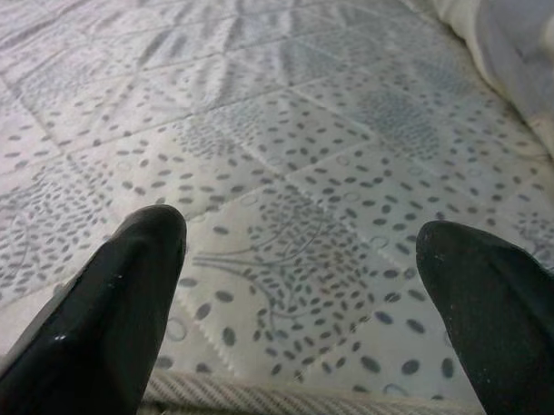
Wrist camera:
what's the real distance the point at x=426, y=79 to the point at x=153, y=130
28.7 centimeters.
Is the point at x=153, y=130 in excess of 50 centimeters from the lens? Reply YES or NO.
NO.
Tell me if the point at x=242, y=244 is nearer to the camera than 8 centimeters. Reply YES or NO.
NO.
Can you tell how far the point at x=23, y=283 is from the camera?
17.4 centimeters.
